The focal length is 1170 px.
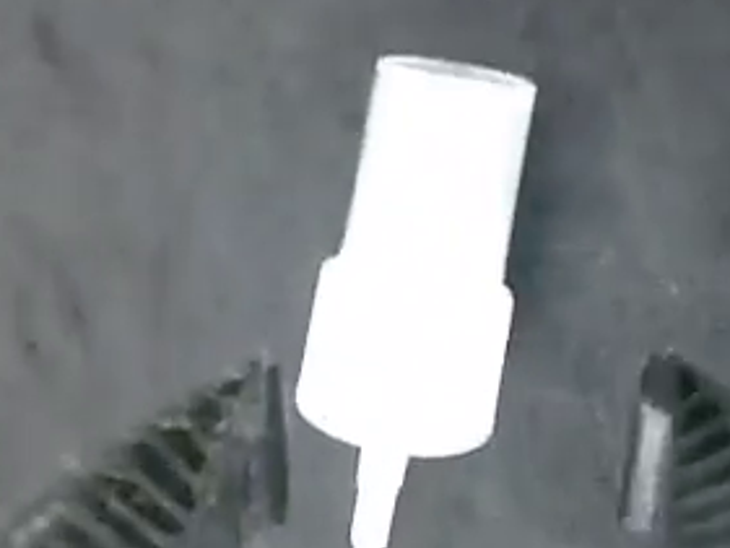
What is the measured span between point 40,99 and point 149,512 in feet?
0.20

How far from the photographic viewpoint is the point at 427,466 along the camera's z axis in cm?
15.6

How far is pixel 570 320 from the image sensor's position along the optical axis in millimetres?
147

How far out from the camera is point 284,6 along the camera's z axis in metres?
0.14

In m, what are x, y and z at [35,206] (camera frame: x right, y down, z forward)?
(-0.042, -0.009, 0.150)

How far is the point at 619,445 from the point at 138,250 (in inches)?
2.64

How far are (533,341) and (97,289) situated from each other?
2.23 inches

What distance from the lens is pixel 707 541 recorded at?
0.10 metres

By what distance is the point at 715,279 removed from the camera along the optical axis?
0.14 metres

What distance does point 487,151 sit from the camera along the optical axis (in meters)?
0.12

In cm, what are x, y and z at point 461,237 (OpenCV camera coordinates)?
(1.0, -0.4, 12.5)

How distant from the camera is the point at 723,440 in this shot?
0.11 metres

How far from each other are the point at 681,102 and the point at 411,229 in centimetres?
3.8

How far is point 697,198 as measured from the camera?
14.1 cm

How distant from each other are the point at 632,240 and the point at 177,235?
0.187ft

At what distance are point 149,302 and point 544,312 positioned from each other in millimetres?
51

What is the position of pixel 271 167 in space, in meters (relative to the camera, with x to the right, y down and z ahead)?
(-0.012, -0.013, 0.145)

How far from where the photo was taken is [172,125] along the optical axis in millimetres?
145
